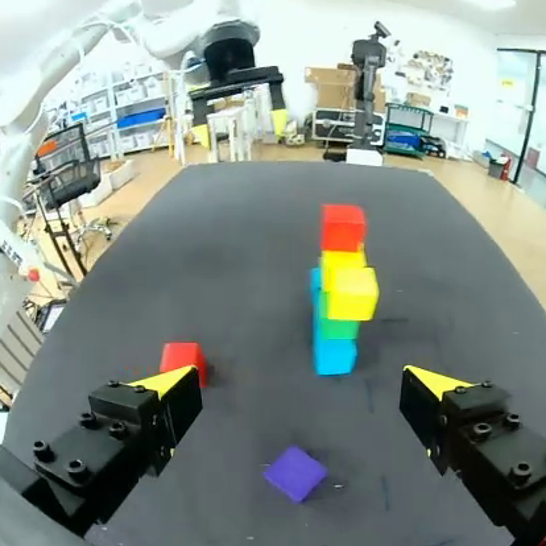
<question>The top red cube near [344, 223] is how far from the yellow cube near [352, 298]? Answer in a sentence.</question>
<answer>They're about 6.0 centimetres apart.</answer>
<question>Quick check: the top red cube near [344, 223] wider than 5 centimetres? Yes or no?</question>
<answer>no</answer>
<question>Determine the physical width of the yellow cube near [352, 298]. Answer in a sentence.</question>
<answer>I'd put it at 3.6 centimetres.</answer>
